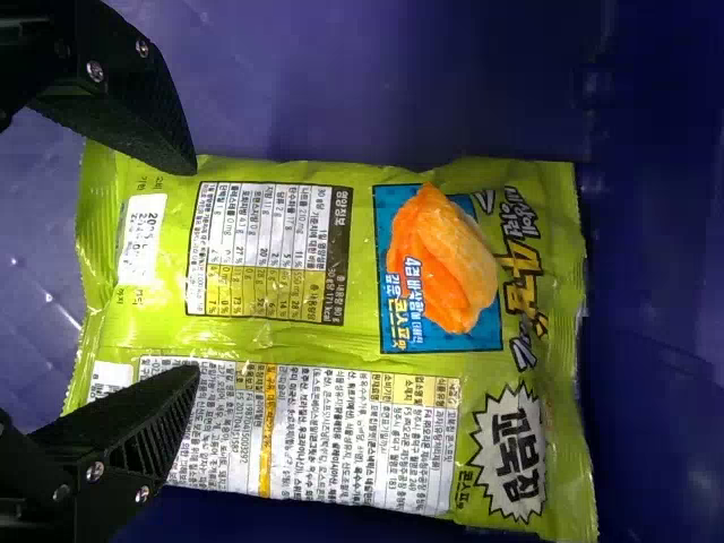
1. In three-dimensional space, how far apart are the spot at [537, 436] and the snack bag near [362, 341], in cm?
Approx. 8.0 cm
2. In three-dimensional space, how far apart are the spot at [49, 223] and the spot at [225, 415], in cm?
Approx. 15.2 cm
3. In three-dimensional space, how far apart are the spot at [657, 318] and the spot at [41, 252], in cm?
Approx. 29.3 cm
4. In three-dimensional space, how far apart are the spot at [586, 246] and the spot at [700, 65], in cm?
Approx. 8.6 cm
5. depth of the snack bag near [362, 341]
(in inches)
Approx. 6.8 in
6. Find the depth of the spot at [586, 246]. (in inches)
Approx. 8.4 in
